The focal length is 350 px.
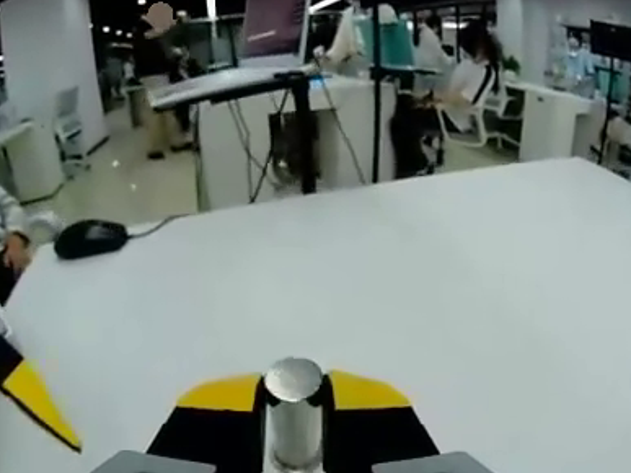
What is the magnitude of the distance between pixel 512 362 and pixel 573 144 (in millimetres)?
3645

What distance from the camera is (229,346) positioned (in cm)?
26.0

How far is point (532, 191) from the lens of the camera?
51.4cm

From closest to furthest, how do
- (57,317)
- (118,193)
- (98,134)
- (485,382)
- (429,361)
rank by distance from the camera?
(485,382) < (429,361) < (57,317) < (118,193) < (98,134)

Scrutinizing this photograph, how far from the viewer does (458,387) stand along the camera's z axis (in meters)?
0.22

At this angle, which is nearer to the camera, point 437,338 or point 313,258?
point 437,338

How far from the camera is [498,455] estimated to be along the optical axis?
165 mm

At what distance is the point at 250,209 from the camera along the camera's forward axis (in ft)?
1.56

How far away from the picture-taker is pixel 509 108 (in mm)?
2992

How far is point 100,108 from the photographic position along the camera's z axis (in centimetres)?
390.5

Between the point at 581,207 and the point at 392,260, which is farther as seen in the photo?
the point at 581,207

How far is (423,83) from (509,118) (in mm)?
1519

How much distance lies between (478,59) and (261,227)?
6.369 ft

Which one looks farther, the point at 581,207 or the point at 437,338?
the point at 581,207

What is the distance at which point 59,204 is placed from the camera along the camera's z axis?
241.4 cm

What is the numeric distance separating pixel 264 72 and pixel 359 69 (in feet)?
5.54

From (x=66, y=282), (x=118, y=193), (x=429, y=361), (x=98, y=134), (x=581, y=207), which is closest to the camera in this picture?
(x=429, y=361)

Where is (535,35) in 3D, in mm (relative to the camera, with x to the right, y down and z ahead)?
(3617, -3116, 3991)

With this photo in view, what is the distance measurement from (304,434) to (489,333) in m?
0.21

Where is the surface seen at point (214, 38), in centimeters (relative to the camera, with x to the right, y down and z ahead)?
(-146.2, -296.3, 439.7)

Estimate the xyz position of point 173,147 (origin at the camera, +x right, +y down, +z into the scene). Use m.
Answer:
(-1.589, -1.001, 3.575)

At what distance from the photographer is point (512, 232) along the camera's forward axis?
400mm

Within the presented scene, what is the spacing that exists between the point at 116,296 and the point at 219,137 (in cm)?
67.4
